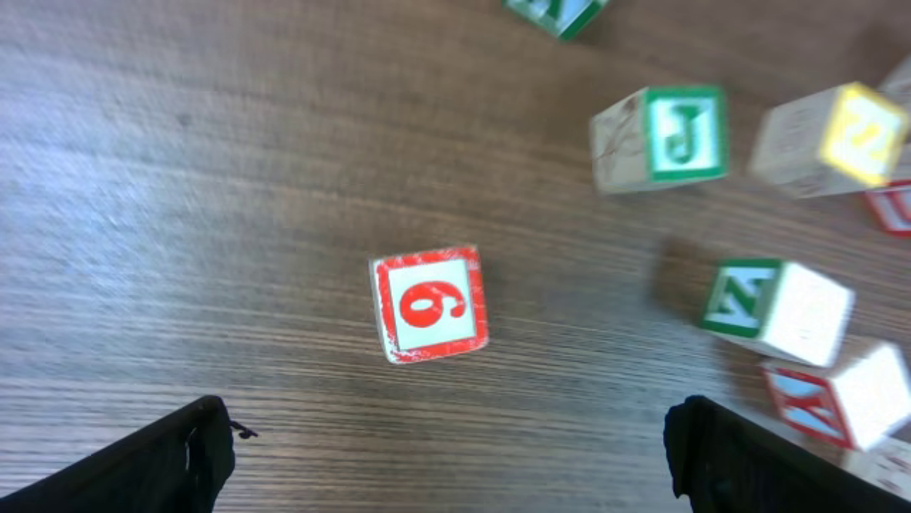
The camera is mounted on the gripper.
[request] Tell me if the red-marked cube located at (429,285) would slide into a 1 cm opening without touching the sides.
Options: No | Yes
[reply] No
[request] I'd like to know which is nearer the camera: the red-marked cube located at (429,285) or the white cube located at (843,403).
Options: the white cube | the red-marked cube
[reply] the red-marked cube
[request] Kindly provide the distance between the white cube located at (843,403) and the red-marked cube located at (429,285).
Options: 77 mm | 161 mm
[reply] 161 mm
